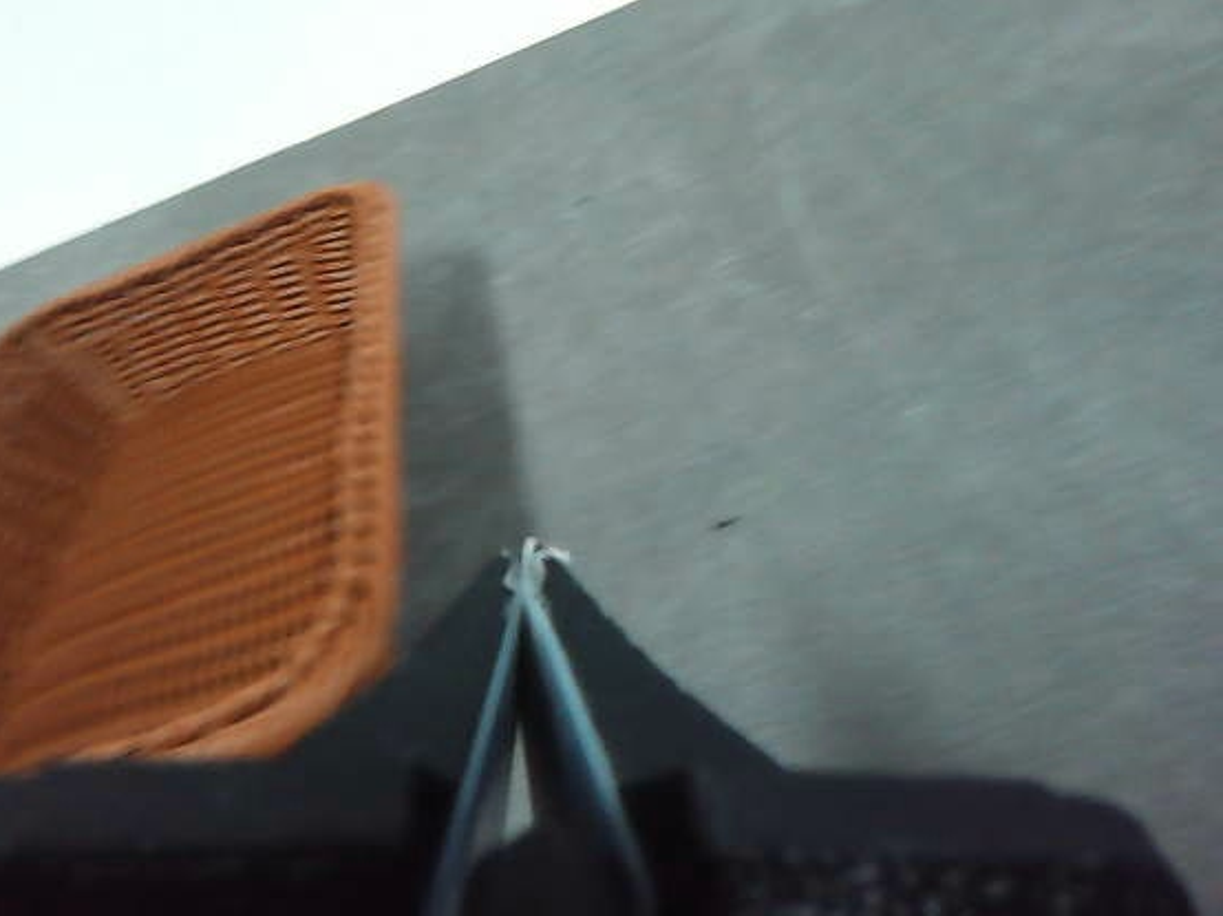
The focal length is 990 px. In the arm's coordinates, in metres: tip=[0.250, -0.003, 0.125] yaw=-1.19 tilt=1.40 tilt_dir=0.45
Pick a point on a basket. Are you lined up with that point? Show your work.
Basket: pixel (144, 497)
Where the gripper would land if lowered straight down: below the picture
Error right in the picture: about -0.192 m
Error up in the picture: about 0.205 m
Picture right, in the arm's axes = (cos(yaw), sin(yaw)) = (cos(-1.19), sin(-1.19)) = (0.372, -0.928)
Picture up, in the arm's axes = (-sin(yaw), cos(yaw)) = (0.928, 0.372)
Move = error right * picture right + error up * picture up = -0.192 * (0.372, -0.928) + 0.205 * (0.928, 0.372) = (0.119, 0.254) m
Target = tip + move = (0.250, -0.003) + (0.119, 0.254) = (0.369, 0.251) m
Distance to move = sqrt(0.119^2 + 0.254^2) = 0.280 m
Lined up (within 0.02 m)? 0.280 >= 0.02, so no
